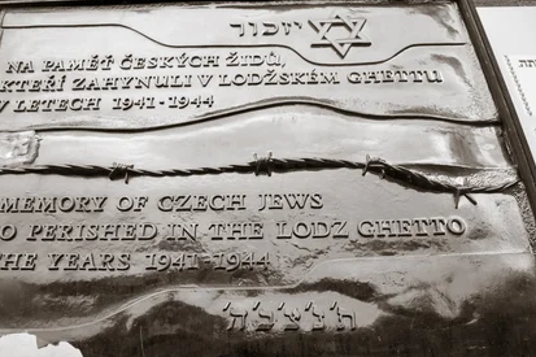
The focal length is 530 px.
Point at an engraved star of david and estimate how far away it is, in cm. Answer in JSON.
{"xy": [339, 42], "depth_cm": 77.2}
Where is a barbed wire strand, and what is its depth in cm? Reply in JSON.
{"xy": [248, 168], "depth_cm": 66.3}
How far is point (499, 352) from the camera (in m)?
0.56
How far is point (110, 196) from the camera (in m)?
0.65
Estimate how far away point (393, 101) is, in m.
0.71
